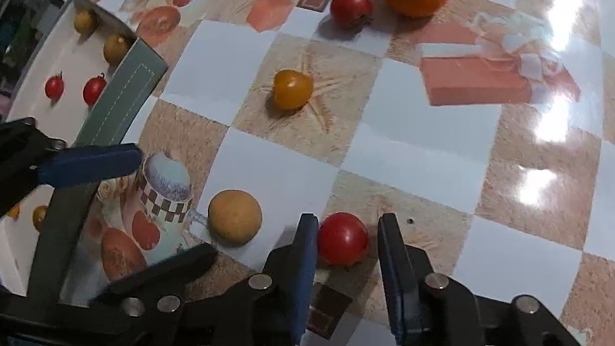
At what distance from the camera does the tan round fruit seen at 234,217 appear (m)? Reply in plain English.
The distance from the camera to the tan round fruit seen at 234,217 is 0.126 m.

How much jaw opening does the small orange tomato seen at 293,89 require (m)? Reply in plain English.
The small orange tomato seen at 293,89 is roughly 0.019 m across.

depth from camera for the red tomato seen at 343,238
In m, please. Reply in plain English.
The range from the camera to the red tomato seen at 343,238 is 0.117 m.

How far does the red tomato seen at 343,238 sit from the tan round fruit seen at 234,217 (m)? Reply in plain English.
The actual distance between the tan round fruit seen at 234,217 and the red tomato seen at 343,238 is close to 0.049 m.

